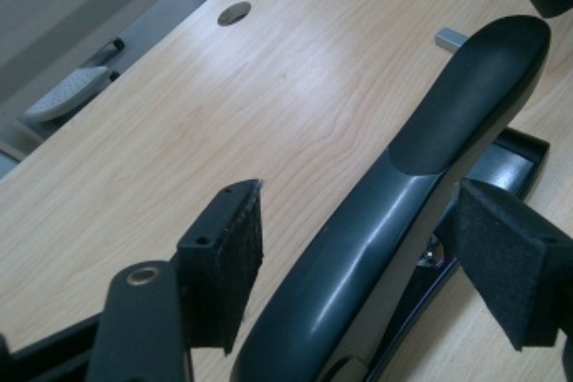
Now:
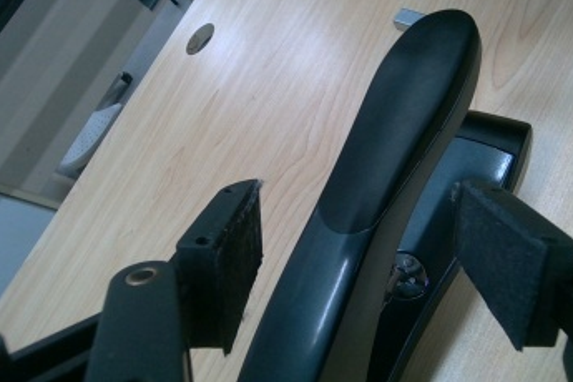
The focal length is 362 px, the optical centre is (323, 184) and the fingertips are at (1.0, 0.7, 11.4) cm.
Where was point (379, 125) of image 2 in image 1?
[457, 91]
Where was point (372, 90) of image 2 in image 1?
[451, 66]
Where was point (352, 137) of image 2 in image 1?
[430, 98]
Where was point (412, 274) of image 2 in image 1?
[431, 248]
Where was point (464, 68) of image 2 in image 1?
[535, 65]
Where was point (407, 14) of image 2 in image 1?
[449, 33]
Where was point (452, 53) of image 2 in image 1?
[529, 50]
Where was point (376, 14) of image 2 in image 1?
[417, 27]
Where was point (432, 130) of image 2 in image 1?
[501, 109]
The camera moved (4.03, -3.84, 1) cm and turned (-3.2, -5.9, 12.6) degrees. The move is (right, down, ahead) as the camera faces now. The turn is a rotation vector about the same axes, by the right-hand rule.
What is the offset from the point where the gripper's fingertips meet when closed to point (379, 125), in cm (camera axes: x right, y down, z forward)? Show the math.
Same point in image 1: (457, 91)
Lens distortion: small
With the camera's turn undone = (457, 91) rotated by (3.2, 5.9, -12.6) degrees = (476, 32)
Disparity in x = 476 - 379 = 97 px
Pixels from centre = 476 - 323 = 153 px
Depth = (focal length · move right - pixels from centre · move ahead) / disparity = (362 · 4.03 - 153 · 1) / 97 = (1458.86 - 153) / 97 = 1305.86 / 97 = 13.5 cm
Right of the camera = (x - centre x) · depth / focal length = (379 - 323) · 13.5 / 362 = 2.1 cm
Down from the camera = (y - centre y) · depth / focal length = (125 - 184) · 13.5 / 362 = -2.2 cm
Offset = (right, down, depth) - fingertips = (2.1, -2.2, 13.5) - (1.0, 0.7, 11.4) = (1.1, -2.9, 2.1) cm
Between the fingers? no
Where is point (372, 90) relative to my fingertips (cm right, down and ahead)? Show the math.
Same point in image 1: (451, 66)
Lens distortion: small
With the camera's turn undone = (451, 66) rotated by (3.2, 5.9, -12.6) degrees = (464, 7)
Disparity in x = 464 - 372 = 92 px
Pixels from centre = 464 - 323 = 141 px
Depth = (focal length · move right - pixels from centre · move ahead) / disparity = (362 · 4.03 - 141 · 1) / 92 = (1458.86 - 141) / 92 = 1317.86 / 92 = 14.3 cm
Right of the camera = (x - centre x) · depth / focal length = (372 - 323) · 14.3 / 362 = 1.9 cm
Down from the camera = (y - centre y) · depth / focal length = (90 - 184) · 14.3 / 362 = -3.7 cm
Offset = (right, down, depth) - fingertips = (1.9, -3.7, 14.3) - (1.0, 0.7, 11.4) = (0.9, -4.4, 2.9) cm
Between the fingers? no
